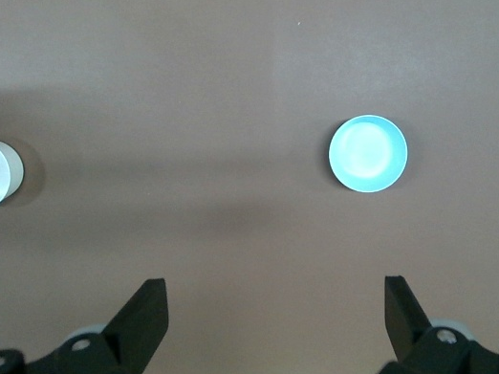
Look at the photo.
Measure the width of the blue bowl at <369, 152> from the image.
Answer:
122 mm
